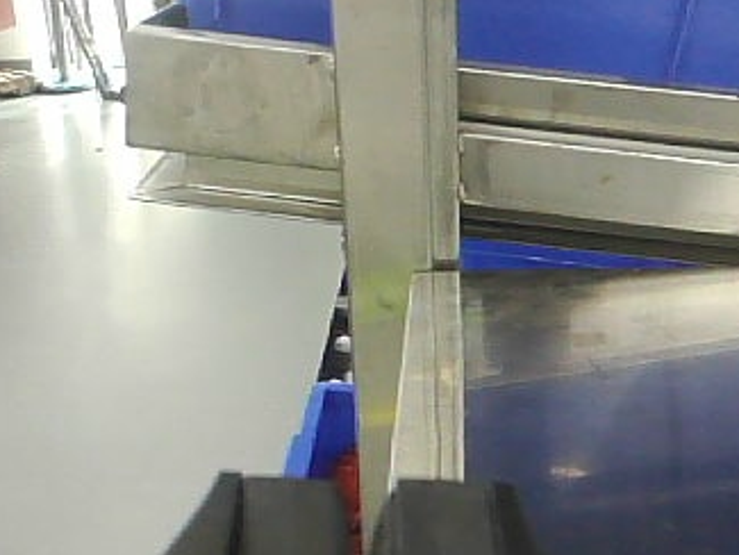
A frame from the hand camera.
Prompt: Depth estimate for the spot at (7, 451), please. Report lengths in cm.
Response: around 194.4 cm

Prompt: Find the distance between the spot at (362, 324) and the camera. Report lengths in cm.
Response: around 63.5 cm

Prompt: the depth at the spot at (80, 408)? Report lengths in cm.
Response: around 209.4 cm

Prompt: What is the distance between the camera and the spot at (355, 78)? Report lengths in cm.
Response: around 58.7 cm

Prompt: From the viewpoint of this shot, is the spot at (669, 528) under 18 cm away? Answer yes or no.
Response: no

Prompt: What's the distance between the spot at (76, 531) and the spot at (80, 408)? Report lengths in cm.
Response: around 41.5 cm

